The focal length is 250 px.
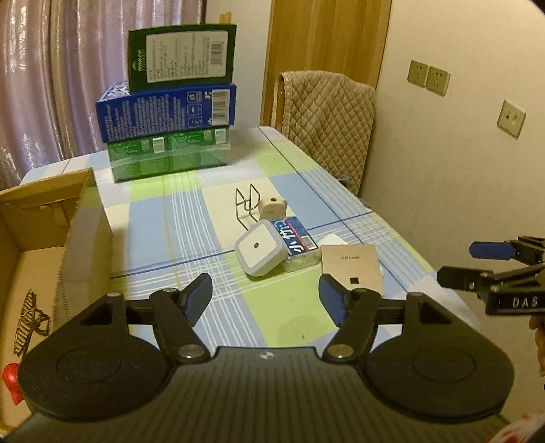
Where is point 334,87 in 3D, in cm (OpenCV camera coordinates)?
(22.1, -42.2, 73.8)

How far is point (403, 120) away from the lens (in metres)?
0.82

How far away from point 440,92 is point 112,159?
973 millimetres

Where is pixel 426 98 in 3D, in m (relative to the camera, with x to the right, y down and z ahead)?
(0.563, -0.415, 0.698)

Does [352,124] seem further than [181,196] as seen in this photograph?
Yes

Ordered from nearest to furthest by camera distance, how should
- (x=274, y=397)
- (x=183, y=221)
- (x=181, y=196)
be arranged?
1. (x=274, y=397)
2. (x=183, y=221)
3. (x=181, y=196)

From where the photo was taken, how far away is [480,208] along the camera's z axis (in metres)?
0.61

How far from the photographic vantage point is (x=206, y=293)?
0.429 feet

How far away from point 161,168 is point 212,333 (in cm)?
37.0

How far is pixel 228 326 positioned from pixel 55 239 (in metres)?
0.32

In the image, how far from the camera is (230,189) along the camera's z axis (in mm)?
499

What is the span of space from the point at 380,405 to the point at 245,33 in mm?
955

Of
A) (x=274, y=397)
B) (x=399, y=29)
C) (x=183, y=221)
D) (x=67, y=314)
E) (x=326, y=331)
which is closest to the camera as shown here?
(x=274, y=397)

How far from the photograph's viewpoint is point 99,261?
0.27 meters

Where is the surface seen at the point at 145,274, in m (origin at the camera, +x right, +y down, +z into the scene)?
(-0.170, 0.083, 0.323)

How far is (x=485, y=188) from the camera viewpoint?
0.59 metres

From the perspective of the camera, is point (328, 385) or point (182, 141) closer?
point (328, 385)

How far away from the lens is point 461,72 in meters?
0.54

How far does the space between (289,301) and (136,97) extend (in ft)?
1.41

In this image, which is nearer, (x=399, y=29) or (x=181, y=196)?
(x=181, y=196)

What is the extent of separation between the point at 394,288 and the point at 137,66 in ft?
1.86

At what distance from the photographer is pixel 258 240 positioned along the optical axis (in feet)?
1.12

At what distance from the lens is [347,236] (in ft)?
1.39
